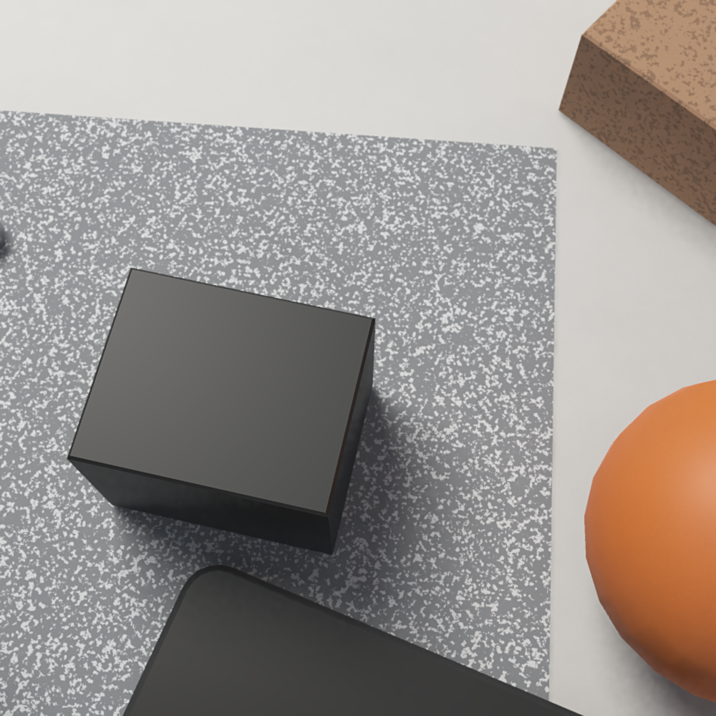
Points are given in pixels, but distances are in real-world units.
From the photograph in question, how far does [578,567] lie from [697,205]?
0.124 m

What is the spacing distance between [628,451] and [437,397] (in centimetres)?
7.5

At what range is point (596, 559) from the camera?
0.260 m

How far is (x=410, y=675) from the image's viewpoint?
11.10 inches

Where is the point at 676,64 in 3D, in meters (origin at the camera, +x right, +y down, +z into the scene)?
(0.095, -0.087, 0.313)

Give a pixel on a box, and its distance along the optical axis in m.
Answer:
[228, 409], 0.262 m

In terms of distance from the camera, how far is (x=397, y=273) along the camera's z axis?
0.333 meters

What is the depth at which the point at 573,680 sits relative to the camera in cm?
29.0

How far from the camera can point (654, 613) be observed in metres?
0.242

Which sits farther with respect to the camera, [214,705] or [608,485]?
[214,705]

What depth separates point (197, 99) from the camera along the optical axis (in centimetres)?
35.7

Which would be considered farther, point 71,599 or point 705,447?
point 71,599

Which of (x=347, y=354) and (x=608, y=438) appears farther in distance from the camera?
(x=608, y=438)

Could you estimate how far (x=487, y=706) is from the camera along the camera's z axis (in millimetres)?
279

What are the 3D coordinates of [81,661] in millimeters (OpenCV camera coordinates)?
(-77, 84, 291)

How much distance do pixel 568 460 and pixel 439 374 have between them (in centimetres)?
4.6

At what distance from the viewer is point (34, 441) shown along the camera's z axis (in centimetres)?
31.4

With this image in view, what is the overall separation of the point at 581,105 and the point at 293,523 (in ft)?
0.560
